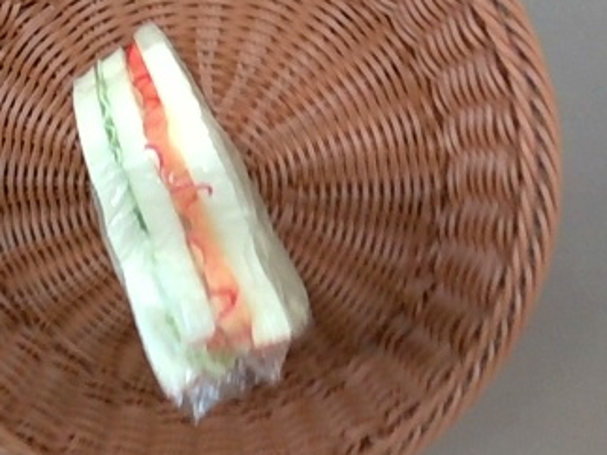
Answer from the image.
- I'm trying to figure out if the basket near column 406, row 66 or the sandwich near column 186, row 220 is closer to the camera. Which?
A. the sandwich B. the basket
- A. the sandwich
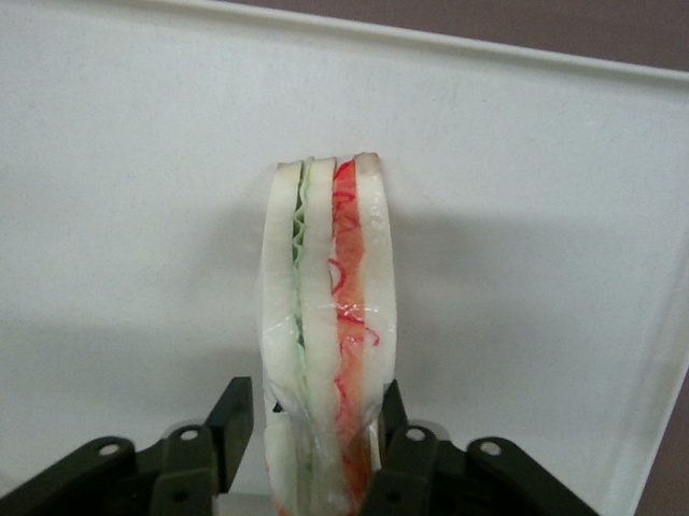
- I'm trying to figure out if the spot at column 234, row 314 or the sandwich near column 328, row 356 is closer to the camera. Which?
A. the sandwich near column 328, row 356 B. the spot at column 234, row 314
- A. the sandwich near column 328, row 356
